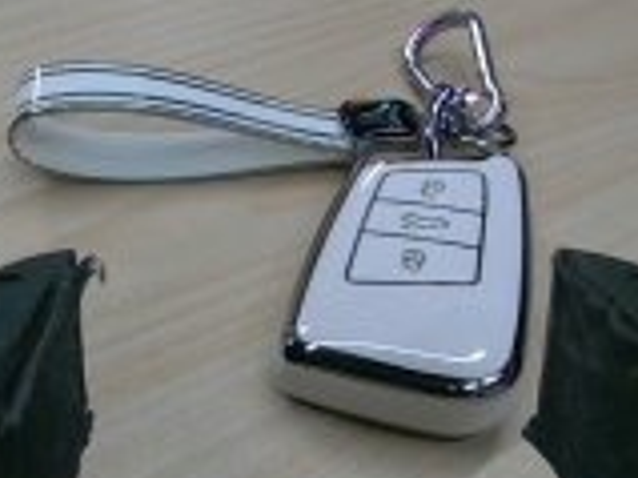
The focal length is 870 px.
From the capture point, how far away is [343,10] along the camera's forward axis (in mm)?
257

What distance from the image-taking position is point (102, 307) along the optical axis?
0.162m

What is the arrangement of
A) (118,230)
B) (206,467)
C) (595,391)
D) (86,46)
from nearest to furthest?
(595,391) → (206,467) → (118,230) → (86,46)

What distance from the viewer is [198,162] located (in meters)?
0.191

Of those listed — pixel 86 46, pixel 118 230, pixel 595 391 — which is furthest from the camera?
pixel 86 46

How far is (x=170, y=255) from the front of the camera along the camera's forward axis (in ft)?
0.573

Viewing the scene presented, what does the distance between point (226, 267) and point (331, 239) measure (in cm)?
2.5

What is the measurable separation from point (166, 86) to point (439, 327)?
0.079m

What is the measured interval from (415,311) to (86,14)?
0.146 metres

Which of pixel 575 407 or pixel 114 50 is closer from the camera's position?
pixel 575 407

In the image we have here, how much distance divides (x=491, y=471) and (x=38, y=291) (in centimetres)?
8.8

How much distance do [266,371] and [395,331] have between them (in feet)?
0.085

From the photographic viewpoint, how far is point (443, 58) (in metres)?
0.240

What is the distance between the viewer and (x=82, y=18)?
239 millimetres

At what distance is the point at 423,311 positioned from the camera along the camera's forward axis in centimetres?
14.8

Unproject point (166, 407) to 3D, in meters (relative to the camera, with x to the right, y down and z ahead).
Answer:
(-0.026, 0.029, 0.147)

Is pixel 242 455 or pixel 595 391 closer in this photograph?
pixel 595 391

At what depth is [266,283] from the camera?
0.172 m

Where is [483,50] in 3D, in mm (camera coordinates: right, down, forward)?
(42, -49, 230)

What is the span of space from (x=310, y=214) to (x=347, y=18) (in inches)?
3.45

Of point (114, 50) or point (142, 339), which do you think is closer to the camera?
point (142, 339)

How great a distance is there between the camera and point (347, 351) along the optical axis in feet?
0.467

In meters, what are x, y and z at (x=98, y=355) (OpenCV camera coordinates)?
(-0.040, 0.021, 0.154)
